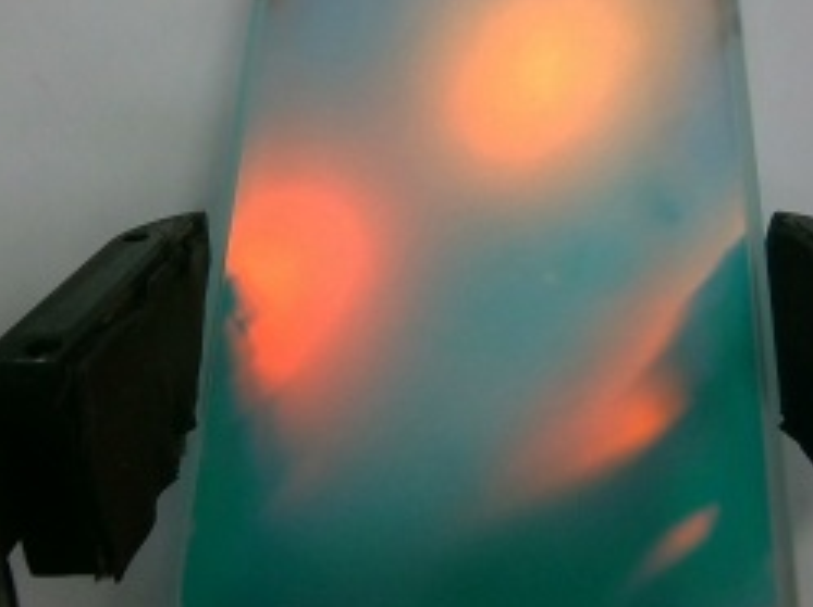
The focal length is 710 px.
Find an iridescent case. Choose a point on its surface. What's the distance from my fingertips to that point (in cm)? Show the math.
Where the fingertips would meet: pixel (478, 279), depth ≈ 11.4 cm
Iridescent case: pixel (494, 246), depth ≈ 9.4 cm
Forward = object depth - fingertip depth = 9.4 - 11.4 = -2.0 cm
Right of the fingertips ≈ 0.1 cm
Down from the fingertips ≈ -0.6 cm
Straight-line distance = √(forward² + right² + down²) = √((-2.0)² + 0.1² + (-0.6)²) = 2.1 cm
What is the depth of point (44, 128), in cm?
11.7
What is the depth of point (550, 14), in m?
0.101
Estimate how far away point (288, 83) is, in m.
0.097
